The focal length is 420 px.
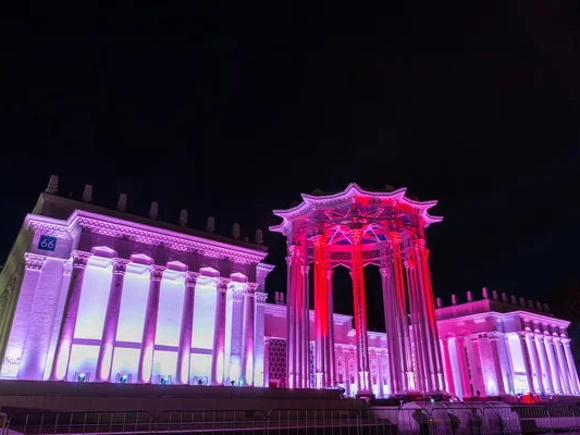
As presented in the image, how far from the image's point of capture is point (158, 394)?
69.6ft

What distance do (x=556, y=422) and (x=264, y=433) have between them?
1501 centimetres

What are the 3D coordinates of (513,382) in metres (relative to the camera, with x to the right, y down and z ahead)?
(22.92, 16.95, 43.36)

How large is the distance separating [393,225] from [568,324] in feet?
122

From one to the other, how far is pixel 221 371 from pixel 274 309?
32.6 feet

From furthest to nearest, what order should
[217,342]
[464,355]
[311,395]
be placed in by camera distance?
1. [464,355]
2. [217,342]
3. [311,395]

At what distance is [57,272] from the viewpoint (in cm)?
2485

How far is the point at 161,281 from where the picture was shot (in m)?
27.8

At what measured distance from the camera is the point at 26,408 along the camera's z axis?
1625 cm

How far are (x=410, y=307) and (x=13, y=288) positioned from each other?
27306mm

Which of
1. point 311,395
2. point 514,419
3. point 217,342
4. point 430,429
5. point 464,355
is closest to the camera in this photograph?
point 430,429

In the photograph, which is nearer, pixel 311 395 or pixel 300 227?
pixel 311 395

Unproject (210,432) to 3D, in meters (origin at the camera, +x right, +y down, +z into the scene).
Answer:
(-2.45, 6.65, 12.97)

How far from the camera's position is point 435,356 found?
2863cm

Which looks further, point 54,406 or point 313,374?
point 313,374

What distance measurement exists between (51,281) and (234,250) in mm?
11686

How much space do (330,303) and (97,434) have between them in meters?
22.3

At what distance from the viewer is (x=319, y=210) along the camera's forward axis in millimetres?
30849

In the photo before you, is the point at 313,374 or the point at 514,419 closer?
the point at 514,419

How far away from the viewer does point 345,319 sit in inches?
1647

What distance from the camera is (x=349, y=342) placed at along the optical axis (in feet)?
135

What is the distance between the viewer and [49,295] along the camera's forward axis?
24.1 meters

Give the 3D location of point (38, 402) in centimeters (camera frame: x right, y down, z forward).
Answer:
(-995, 736, 1655)
